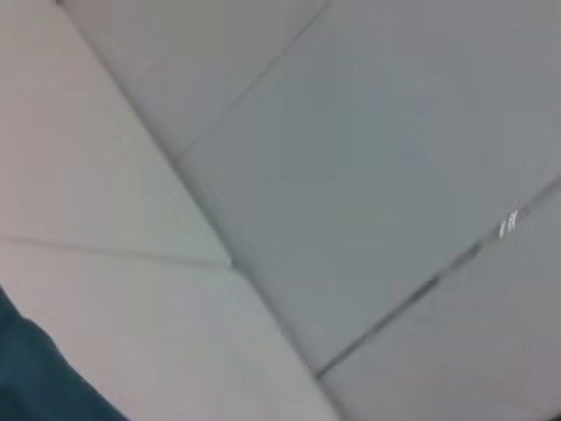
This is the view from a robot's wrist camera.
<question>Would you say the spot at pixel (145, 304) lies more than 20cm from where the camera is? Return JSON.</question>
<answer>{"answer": true}</answer>
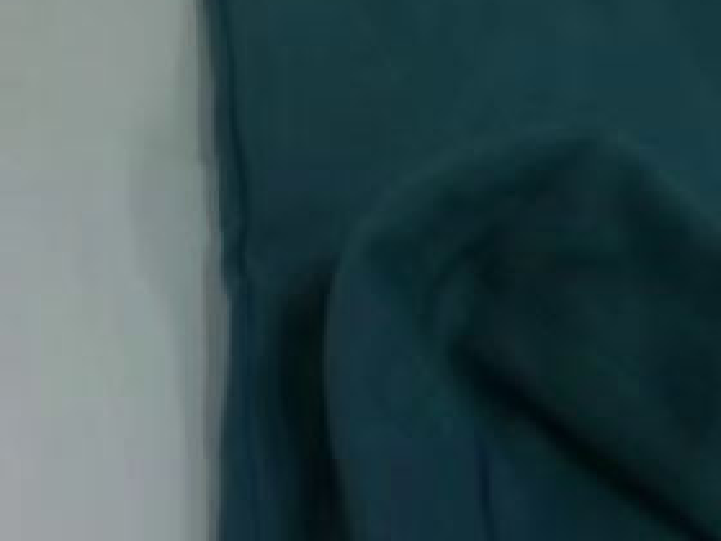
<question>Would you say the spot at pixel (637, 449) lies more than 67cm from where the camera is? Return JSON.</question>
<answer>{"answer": false}</answer>
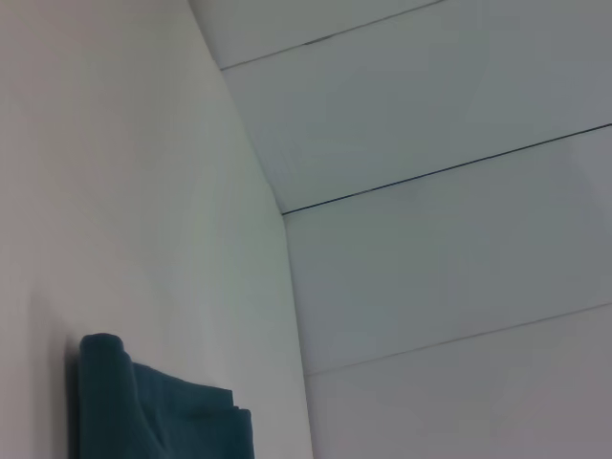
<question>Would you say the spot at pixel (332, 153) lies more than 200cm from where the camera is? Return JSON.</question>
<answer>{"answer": false}</answer>
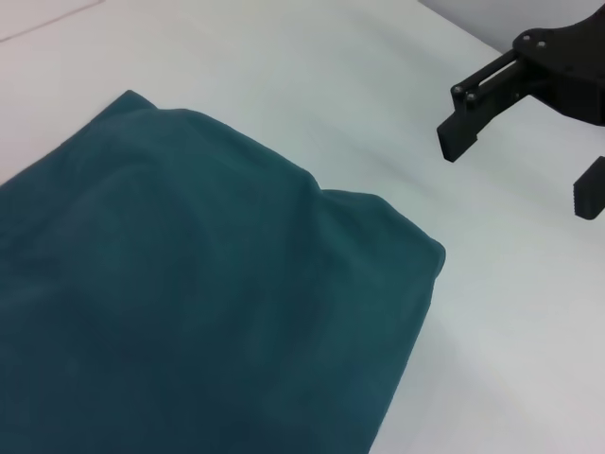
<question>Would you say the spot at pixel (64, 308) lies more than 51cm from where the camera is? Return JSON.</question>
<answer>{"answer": false}</answer>
